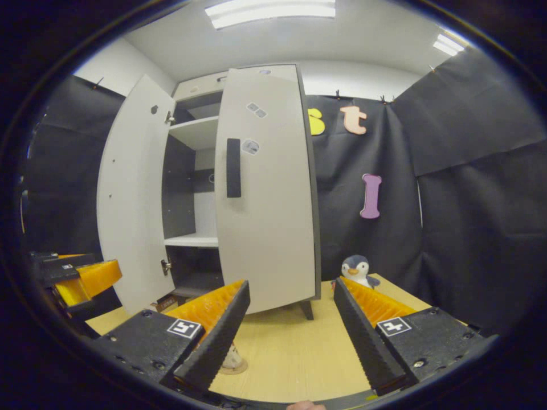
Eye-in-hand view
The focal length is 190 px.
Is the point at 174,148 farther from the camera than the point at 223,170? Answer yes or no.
Yes
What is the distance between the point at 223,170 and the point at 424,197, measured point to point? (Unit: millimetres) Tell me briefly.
1139mm
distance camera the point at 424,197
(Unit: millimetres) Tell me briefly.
Estimated at 853mm.
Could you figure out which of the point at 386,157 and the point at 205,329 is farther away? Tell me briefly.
The point at 386,157, I'd say.
